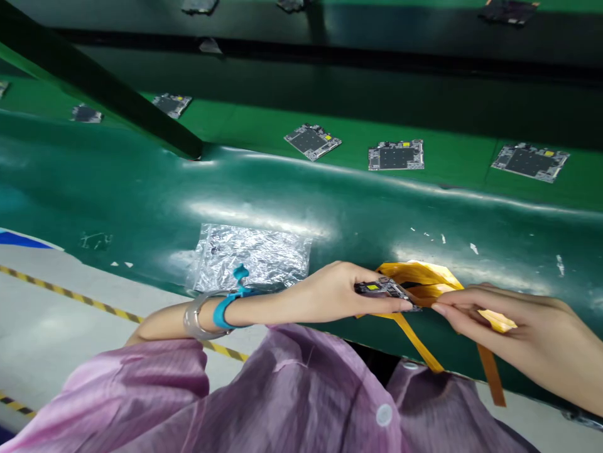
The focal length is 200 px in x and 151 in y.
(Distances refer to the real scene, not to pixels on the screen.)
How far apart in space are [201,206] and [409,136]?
422mm

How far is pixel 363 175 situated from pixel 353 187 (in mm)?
32

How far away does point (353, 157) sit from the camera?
0.333 meters

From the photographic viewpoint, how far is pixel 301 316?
18.3cm

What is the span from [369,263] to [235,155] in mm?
355

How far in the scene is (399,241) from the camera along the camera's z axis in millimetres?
284

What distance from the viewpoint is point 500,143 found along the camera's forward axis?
10.74 inches

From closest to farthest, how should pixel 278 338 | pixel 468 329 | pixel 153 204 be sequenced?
pixel 468 329, pixel 278 338, pixel 153 204

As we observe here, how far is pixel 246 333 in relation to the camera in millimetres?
1108

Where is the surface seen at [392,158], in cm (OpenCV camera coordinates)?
(15.6, -15.5, 31.4)

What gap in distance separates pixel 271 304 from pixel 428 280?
0.222 meters

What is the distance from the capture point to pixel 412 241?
27.9 centimetres

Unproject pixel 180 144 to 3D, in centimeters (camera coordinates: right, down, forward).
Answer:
(-19.7, -18.0, 36.2)

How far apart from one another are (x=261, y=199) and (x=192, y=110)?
1.057 feet

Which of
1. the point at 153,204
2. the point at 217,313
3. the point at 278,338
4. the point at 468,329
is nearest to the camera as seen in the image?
the point at 468,329

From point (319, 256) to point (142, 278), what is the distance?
33.7 cm

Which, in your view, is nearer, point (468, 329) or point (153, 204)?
point (468, 329)

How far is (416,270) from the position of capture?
268mm

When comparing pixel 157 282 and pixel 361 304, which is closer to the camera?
pixel 361 304

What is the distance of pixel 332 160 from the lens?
13.46 inches

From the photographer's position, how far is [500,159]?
266 millimetres

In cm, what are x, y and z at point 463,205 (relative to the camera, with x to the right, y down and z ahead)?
(24.4, -4.3, 26.0)

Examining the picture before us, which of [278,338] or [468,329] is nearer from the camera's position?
[468,329]
